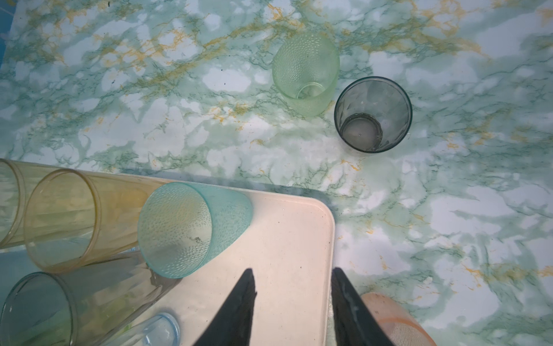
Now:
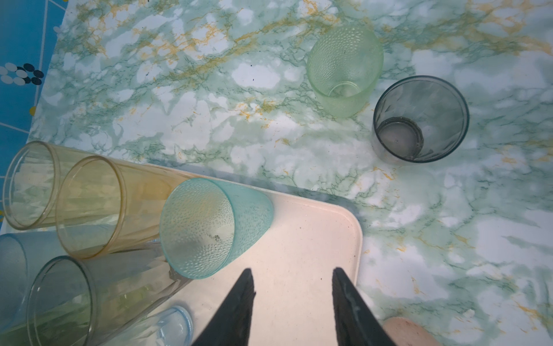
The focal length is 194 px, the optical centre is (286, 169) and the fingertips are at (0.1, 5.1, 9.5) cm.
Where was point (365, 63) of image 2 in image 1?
[326, 65]
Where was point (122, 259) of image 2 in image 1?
[100, 270]
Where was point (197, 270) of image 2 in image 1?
[179, 270]
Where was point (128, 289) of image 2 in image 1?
[108, 298]
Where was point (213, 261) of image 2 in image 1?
[194, 261]
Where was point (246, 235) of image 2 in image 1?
[224, 232]
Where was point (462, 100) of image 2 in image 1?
[406, 96]
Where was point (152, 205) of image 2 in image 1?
[128, 213]
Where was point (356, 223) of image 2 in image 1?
[329, 212]
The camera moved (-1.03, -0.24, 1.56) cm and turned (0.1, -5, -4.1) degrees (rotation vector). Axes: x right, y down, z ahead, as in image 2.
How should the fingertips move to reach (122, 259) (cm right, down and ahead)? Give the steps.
Same point in image 1: (100, 270)
Lens distortion: small
Corrected for the turn = (100, 270) rotated by (-0.1, 5, 4.1) degrees = (124, 251)
Disparity in y = 251 - 259 = -8 px, too small to triangulate
Depth by eye ≈ 19.2 cm
Right of the camera ≈ -16.4 cm
Down from the camera ≈ 8.4 cm
Offset = (right, down, depth) - fingertips = (-16.4, 8.4, 19.2) - (0.1, 5.1, 9.5) = (-16.5, 3.3, 9.7) cm
Would closing now pinch that exact spot? no
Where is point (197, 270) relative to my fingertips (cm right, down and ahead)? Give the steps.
Same point in image 1: (179, 270)
Lens distortion: small
Corrected for the turn = (179, 270) rotated by (-0.1, 5, 4.1) degrees = (194, 259)
Disparity in y = 259 - 270 = -11 px
Pixels from centre = 259 - 169 = 90 px
Depth = (focal length · move down - pixels from centre · move ahead) / disparity = (194 · (-0.24) - 90 · 1.56) / (-11) = (-46.56 - 140.4) / (-11) = -186.96 / (-11) = 17.0 cm
Right of the camera ≈ -7.8 cm
Down from the camera ≈ 8.3 cm
Offset = (right, down, depth) - fingertips = (-7.8, 8.3, 17.0) - (0.1, 5.1, 9.5) = (-7.9, 3.2, 7.5) cm
Would closing now pinch that exact spot? no
